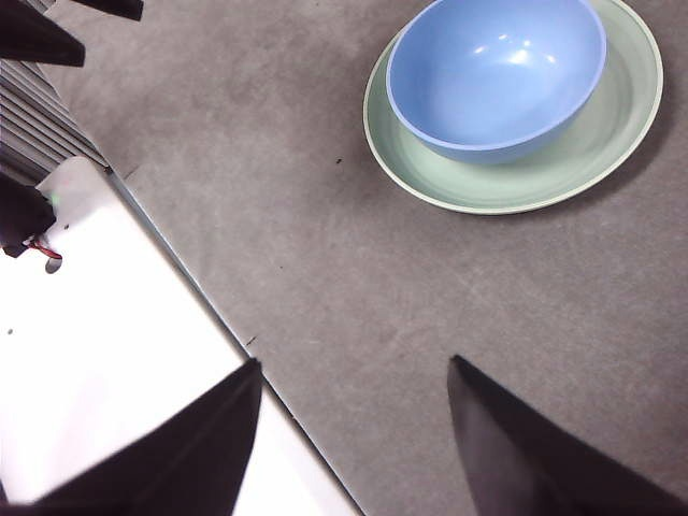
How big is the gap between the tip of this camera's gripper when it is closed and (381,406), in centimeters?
20.0

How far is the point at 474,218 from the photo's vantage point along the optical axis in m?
0.340

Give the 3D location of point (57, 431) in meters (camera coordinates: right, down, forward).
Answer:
(-0.230, 0.137, 0.379)

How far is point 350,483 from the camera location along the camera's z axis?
0.300 meters

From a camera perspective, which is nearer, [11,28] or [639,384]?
[11,28]

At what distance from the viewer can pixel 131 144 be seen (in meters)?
0.475

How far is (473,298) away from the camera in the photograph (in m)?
0.318

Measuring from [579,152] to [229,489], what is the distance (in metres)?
0.312

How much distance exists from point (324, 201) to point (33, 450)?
0.300 meters

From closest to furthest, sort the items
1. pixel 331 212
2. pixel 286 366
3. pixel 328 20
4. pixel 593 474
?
pixel 593 474
pixel 286 366
pixel 331 212
pixel 328 20

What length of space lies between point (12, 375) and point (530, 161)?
451 millimetres

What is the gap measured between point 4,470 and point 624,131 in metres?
0.523

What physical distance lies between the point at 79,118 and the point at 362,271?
1.225 ft

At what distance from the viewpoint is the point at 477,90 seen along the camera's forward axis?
1.195ft

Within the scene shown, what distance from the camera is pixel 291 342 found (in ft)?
1.137

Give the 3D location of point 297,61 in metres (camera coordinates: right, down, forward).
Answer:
(-0.051, -0.180, 0.448)

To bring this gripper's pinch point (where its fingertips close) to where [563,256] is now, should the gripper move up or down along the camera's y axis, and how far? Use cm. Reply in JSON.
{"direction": "up", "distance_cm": 3.0}

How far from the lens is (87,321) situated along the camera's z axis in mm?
411

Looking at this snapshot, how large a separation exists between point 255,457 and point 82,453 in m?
0.145

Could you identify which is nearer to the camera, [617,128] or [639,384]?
[639,384]

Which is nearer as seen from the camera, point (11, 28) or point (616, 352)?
point (11, 28)

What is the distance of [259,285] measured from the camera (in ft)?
1.221

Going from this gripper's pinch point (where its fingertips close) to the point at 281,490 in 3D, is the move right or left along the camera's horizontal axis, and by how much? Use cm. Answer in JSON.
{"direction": "left", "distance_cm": 4.6}

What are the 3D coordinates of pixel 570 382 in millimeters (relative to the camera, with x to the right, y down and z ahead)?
(126, 73, 283)

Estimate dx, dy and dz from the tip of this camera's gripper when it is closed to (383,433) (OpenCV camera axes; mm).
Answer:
(18, 82, 182)

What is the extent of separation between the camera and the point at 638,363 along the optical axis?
275 mm

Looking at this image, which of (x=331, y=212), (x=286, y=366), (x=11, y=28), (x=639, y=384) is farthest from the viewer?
(x=331, y=212)
